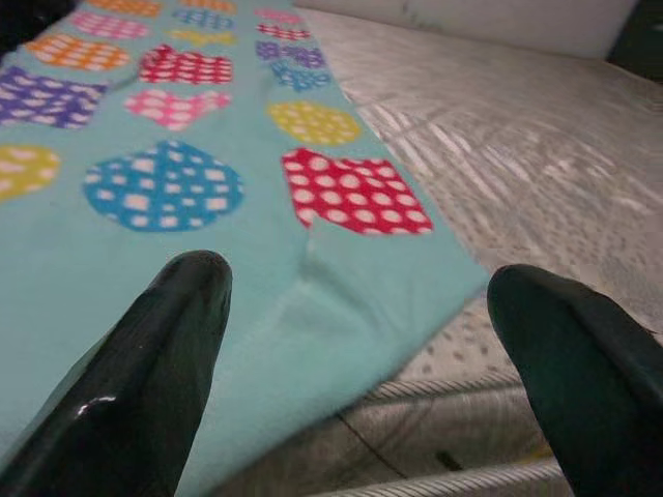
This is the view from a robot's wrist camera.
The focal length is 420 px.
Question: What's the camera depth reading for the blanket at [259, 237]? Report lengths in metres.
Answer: That's 0.339 m.

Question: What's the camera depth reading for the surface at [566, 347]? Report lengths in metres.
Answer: That's 0.073 m.

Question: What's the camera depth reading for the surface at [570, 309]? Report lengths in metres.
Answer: That's 0.074 m.

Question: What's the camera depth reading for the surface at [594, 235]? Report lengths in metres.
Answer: That's 0.471 m.

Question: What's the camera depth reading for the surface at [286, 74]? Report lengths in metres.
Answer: That's 0.712 m.

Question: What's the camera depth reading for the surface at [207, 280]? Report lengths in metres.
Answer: That's 0.087 m.

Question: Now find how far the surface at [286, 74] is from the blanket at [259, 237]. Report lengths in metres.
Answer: They're about 0.469 m apart.

